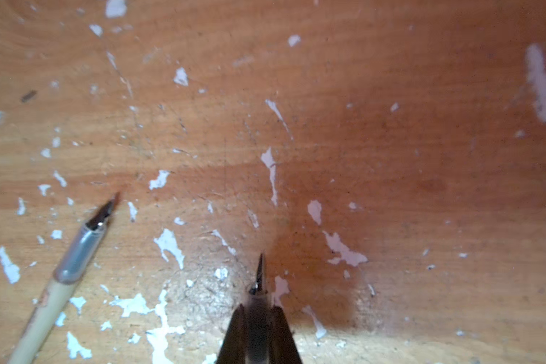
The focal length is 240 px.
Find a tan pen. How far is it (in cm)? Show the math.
Location: (51, 294)
Endpoints: (46, 287), (69, 299)
Apparent size = sqrt((69 - 46)^2 + (299 - 287)^2) = 26 px
True size ≈ 1.2 cm
Distance from the camera = focal length * true size / apparent size = 240 * 1.2 / 26 = 11.1 cm
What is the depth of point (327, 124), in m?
0.100
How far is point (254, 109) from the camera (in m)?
0.104
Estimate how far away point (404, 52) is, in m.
0.093
